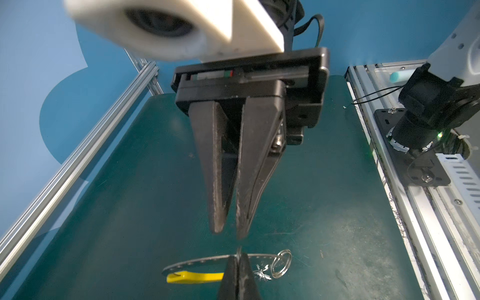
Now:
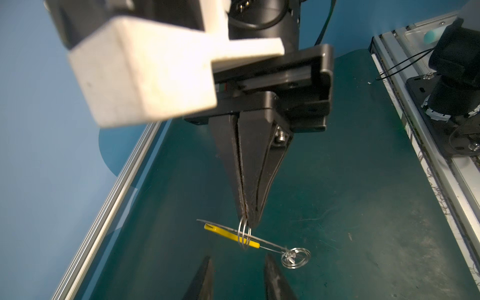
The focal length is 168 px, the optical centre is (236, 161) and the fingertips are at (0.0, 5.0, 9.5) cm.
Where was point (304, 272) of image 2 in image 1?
[275, 291]
